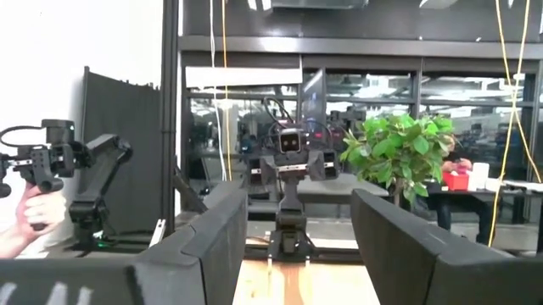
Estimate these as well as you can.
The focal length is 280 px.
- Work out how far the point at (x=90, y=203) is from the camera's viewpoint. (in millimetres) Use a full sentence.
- The point at (x=90, y=203) sits 797 millimetres from the camera.
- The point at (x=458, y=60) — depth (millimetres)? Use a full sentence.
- The point at (x=458, y=60) has a depth from the camera of 3661 millimetres.
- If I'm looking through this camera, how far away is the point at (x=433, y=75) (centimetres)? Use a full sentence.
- The distance from the camera to the point at (x=433, y=75) is 377.0 centimetres.
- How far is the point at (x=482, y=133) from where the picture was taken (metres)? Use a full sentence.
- The point at (x=482, y=133) is at a depth of 3.745 metres.
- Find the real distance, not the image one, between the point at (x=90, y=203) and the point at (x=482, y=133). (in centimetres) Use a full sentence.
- The segment joining the point at (x=90, y=203) and the point at (x=482, y=133) has a length of 448.4 centimetres.
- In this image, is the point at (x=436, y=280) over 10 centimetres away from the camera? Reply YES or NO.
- NO
